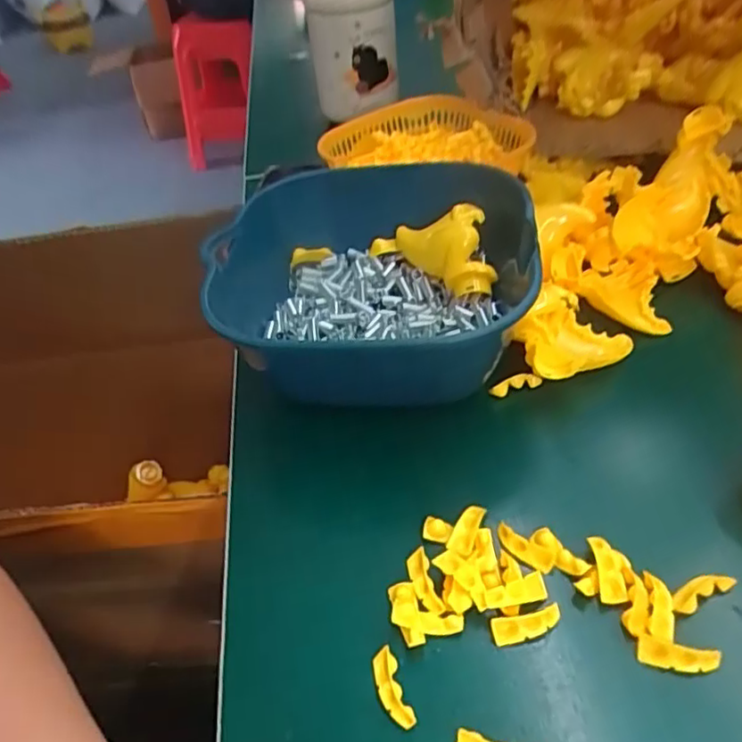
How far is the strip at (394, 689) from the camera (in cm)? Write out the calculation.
Endpoints: (380, 648), (408, 730)
Real span ~ 3.4 cm
Span in pixels = sqrt((408 - 380)**2 + (730 - 648)**2) = 87 px
Focal length ~ 640 px
Depth = focal length * real span / span in pixels = 640 * 3.4 / 87 = 25.0 cm
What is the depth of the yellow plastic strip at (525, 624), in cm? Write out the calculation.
Endpoints: (491, 634), (559, 617)
Real span ~ 2.9 cm
Span in pixels = sqrt((559 - 491)**2 + (634 - 617)**2) = 70 px
Depth = focal length * real span / span in pixels = 640 * 2.9 / 70 = 26.5 cm
